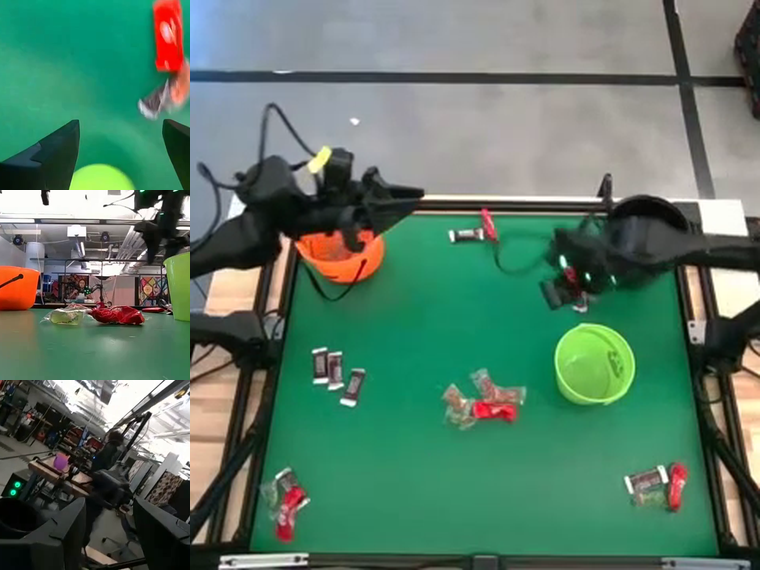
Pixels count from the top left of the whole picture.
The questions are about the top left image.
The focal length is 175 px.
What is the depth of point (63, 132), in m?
0.083
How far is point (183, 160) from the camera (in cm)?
8.3
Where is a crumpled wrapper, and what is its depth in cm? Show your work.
Pixel: (169, 94)
Edge pixels: (164, 85), (183, 106)
Span in pixels = sqrt((183 - 164)**2 + (106 - 85)**2) = 28 px
Real span ~ 3.8 cm
Distance = focal length * real span / span in pixels = 175 * 3.8 / 28 = 23.8 cm
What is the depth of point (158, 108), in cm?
23.8
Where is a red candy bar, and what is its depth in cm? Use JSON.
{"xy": [168, 35], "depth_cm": 22.1}
